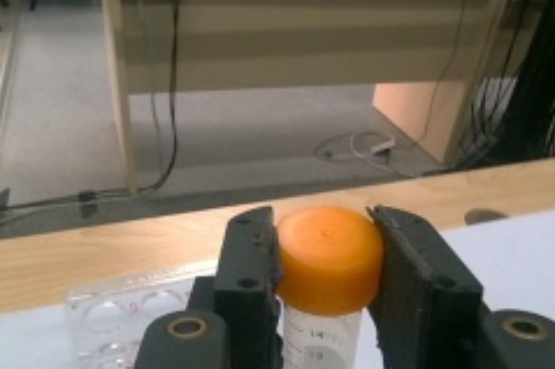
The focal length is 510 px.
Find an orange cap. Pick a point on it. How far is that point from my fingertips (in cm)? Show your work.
Where the fingertips would meet: pixel (316, 252), depth: about 11.2 cm
Orange cap: pixel (330, 258), depth: about 8.9 cm
Forward = object depth - fingertip depth = 8.9 - 11.2 = -2.3 cm
Right of the fingertips: about 0.1 cm
Down from the fingertips: about 0.1 cm
Straight-line distance = sqrt(forward^2 + right^2 + down^2) = sqrt((-2.3)^2 + 0.1^2 + 0.1^2) = 2.3 cm
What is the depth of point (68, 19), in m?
3.001
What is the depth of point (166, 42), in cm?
132.4
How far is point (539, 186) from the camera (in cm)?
49.7
